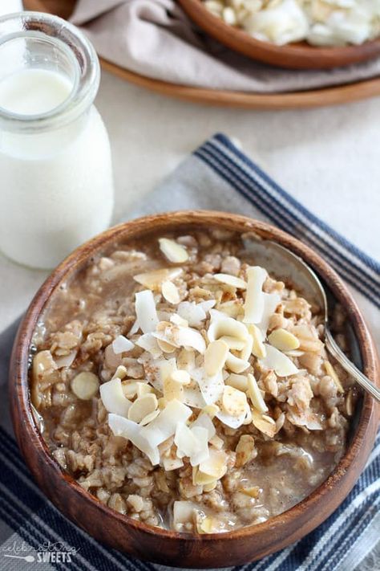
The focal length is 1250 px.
<question>Checking: how far is the toasted coconut flake near column 254, row 295 from my camera right now?</question>
<answer>50.8 cm</answer>
<question>Compute the depth of the oatmeal in camera coordinates.</question>
<answer>48.6 cm</answer>
<question>How far is point column 47, row 317 from me, looking through this camera?</question>
<answer>52.4 cm</answer>
<question>Estimate the camera's range to point column 111, row 453.</question>
<answer>48.5 cm</answer>
